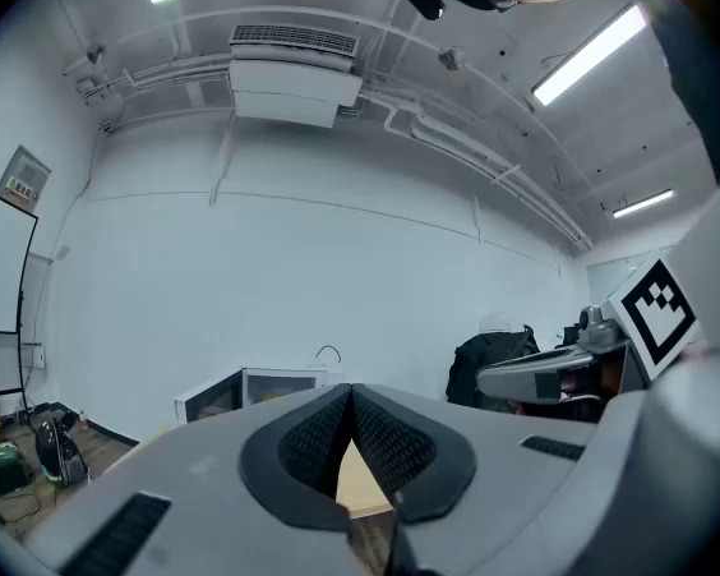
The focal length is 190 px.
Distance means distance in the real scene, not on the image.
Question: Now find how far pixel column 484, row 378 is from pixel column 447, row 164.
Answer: roughly 8.4 feet

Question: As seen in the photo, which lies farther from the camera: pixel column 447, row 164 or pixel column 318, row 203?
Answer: pixel column 447, row 164

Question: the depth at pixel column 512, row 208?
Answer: roughly 7.6 feet

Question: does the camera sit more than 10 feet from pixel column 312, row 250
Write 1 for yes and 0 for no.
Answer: 0

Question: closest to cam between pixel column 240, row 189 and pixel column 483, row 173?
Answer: pixel column 240, row 189

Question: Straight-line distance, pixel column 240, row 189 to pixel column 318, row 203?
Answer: roughly 2.0 feet

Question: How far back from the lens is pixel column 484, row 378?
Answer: roughly 0.5 feet

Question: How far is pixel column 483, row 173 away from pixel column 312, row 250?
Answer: roughly 6.2 feet

